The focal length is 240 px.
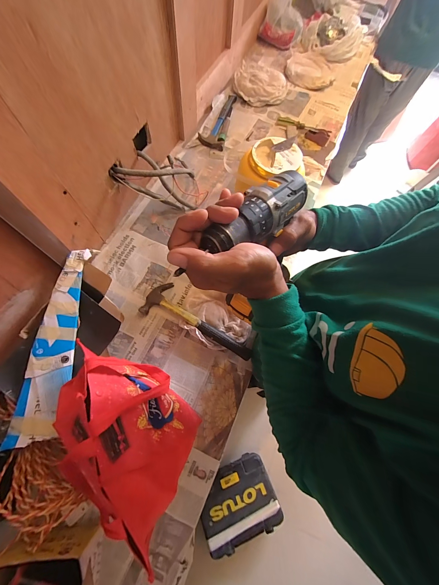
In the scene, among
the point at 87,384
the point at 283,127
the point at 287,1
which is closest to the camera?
the point at 87,384

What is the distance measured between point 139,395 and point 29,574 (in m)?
0.351

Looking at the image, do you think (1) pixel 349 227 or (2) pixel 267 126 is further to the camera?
(2) pixel 267 126

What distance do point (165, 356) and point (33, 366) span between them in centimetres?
25.4

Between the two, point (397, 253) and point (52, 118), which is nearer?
point (397, 253)

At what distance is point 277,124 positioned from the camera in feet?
2.833

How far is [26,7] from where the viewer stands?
0.321m

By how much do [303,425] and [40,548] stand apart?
1.576ft

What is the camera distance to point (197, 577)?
1.335m

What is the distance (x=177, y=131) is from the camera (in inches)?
31.72

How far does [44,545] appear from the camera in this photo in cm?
39.0

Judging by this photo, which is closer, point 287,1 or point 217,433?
point 217,433

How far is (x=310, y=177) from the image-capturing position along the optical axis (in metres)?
0.787

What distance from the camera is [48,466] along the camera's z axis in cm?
42.6

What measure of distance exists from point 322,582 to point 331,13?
306.9cm

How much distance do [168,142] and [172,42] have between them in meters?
0.235

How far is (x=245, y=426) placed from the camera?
122.1 cm

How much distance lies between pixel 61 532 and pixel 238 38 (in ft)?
4.903

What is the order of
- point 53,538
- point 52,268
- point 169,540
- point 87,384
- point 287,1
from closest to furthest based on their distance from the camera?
point 87,384, point 53,538, point 169,540, point 52,268, point 287,1

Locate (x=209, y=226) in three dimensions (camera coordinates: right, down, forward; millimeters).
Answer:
(-10, -69, 249)

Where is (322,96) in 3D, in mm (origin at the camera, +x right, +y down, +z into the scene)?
(395, -756, 915)

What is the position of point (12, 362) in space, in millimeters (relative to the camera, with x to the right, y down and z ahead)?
(-394, 133, 452)

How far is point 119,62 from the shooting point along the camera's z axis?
1.602 feet
